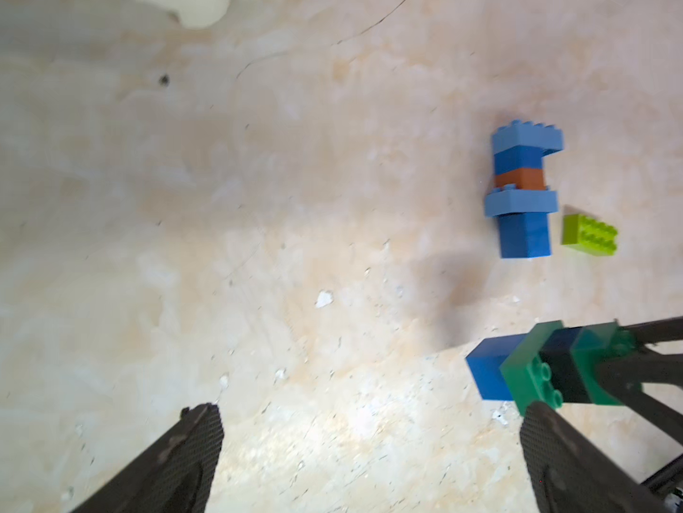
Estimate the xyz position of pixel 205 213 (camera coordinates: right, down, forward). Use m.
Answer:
(-0.087, -0.026, 0.213)

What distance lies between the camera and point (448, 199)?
0.28m

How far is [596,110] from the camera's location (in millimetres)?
366

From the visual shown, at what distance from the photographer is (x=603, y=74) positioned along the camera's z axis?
374 mm

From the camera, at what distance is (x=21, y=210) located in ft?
0.60

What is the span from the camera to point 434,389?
0.27 metres

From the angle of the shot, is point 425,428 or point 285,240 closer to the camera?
point 285,240

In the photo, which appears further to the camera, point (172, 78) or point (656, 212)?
point (656, 212)

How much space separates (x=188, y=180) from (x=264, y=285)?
0.262 feet

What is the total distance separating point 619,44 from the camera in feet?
1.28

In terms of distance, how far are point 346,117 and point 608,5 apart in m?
0.43

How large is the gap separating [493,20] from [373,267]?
0.28 meters

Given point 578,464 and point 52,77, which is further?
point 52,77

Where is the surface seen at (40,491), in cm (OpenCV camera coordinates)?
(-15.6, 11.4, 18.5)

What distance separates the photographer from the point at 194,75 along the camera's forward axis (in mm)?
213

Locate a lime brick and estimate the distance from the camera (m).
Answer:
[589,235], 0.318 m

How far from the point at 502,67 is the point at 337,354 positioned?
12.24 inches

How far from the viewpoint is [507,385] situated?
0.20m
